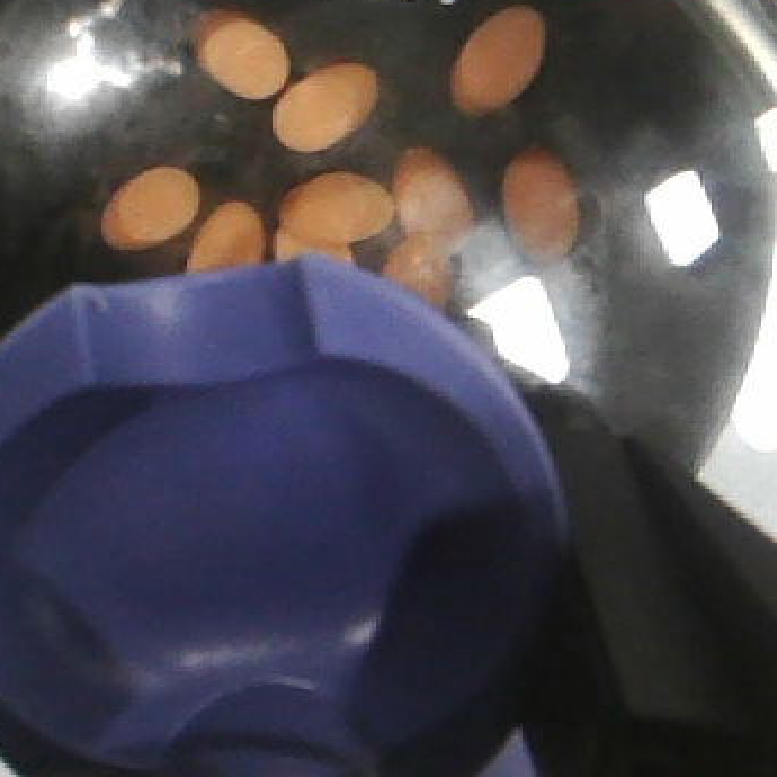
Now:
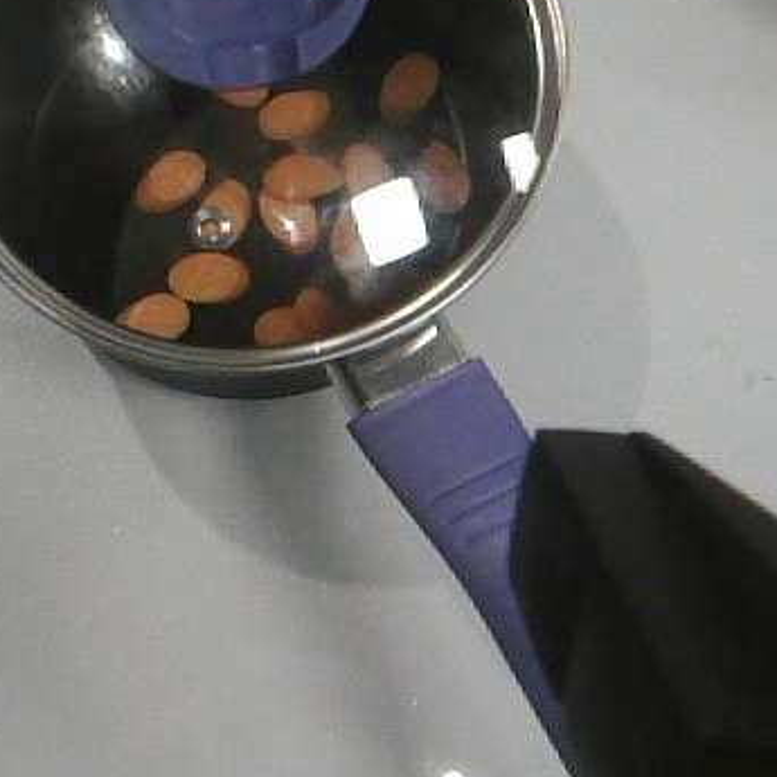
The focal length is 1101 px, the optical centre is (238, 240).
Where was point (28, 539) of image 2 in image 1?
hidden
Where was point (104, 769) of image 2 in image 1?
out of view
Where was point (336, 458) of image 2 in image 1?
hidden
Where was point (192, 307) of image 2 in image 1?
hidden
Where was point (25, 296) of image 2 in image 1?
out of view
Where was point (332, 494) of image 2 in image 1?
hidden
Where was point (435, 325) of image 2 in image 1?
hidden
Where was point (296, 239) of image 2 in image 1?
hidden
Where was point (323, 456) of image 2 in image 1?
hidden
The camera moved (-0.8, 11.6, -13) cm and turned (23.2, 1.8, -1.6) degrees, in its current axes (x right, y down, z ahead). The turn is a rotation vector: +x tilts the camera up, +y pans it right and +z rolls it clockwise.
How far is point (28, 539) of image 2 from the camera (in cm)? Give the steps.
In image 1: hidden, so can't triangulate
Depth by eye ~ 35.1 cm
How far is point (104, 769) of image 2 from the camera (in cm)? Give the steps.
In image 1: out of view, so can't triangulate
Depth by eye ~ 33.1 cm
